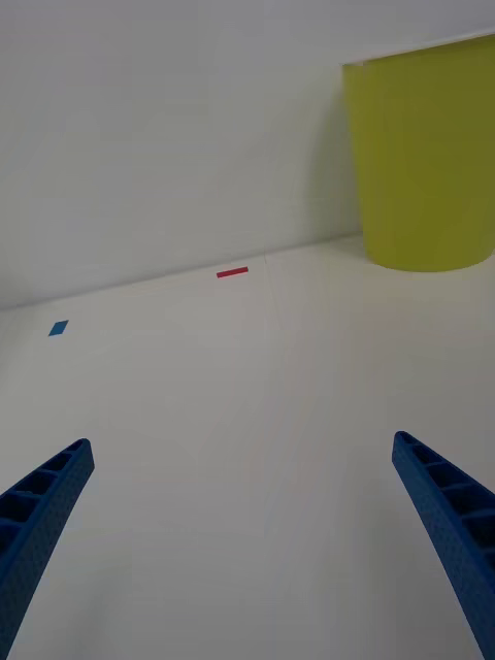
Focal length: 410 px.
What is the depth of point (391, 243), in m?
0.490
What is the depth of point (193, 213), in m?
0.587
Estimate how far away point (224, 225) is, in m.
0.602
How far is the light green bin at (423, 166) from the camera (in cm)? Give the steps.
Real size ≈ 22.9 cm
Edges: (418, 50), (436, 271)
Size in pixels = sqrt((436 - 418)^2 + (271 - 50)^2) = 222 px
Distance from the camera = focal length * real size / size in pixels = 410 * 22.9 / 222 = 42.3 cm
